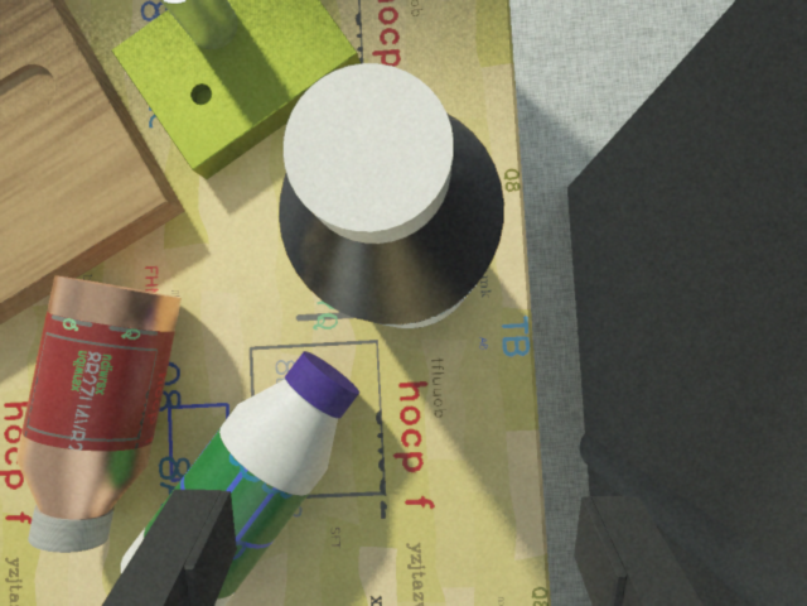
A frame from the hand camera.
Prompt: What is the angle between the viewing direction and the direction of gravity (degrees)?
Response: 4 deg

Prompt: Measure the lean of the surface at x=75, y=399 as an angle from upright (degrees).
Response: 78 deg

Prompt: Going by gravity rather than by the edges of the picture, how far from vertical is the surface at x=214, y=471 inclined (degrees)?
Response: 61 deg

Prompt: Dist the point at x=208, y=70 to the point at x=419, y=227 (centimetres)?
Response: 19.8 centimetres

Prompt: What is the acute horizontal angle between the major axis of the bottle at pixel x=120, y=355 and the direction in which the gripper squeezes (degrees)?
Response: 80 deg

